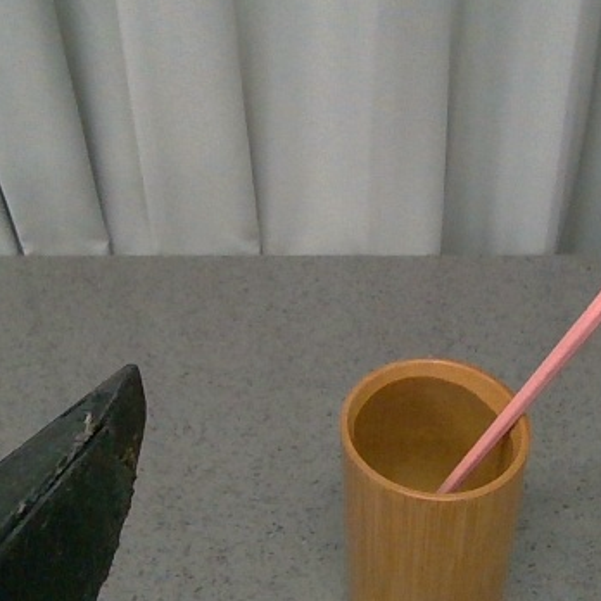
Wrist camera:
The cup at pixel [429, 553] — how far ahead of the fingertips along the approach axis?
I'd say 104 millimeters.
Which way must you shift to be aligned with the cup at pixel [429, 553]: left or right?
Pretty sure it's right.
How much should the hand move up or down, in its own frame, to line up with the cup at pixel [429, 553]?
Move the gripper 191 millimeters down.
